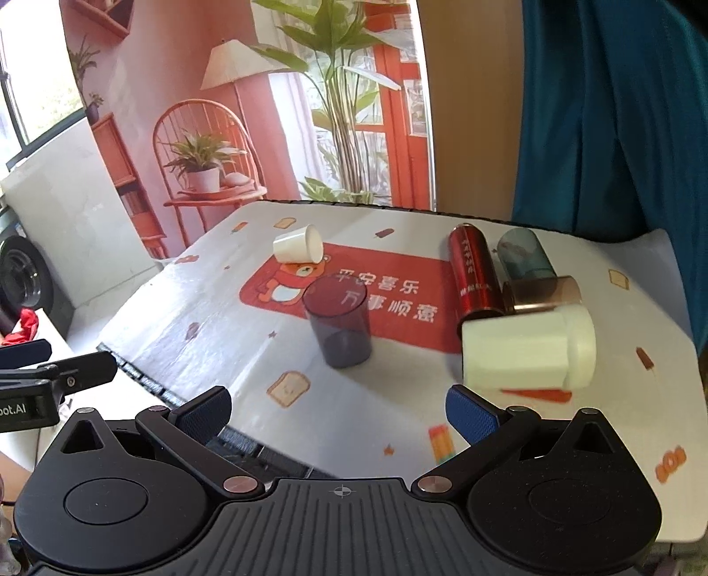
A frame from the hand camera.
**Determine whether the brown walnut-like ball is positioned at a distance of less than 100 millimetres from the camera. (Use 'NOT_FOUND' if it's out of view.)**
NOT_FOUND

**please estimate depth for pixel (355,157)**
The depth is 811 millimetres.

**Point to a big white cup, then give the depth in mm. (Use 'NOT_FOUND' if it's out of view.)**
(529,349), 272 millimetres

**distance camera the small white paper cup
(Use 'NOT_FOUND' if it's out of view.)**
Approximately 517 millimetres.

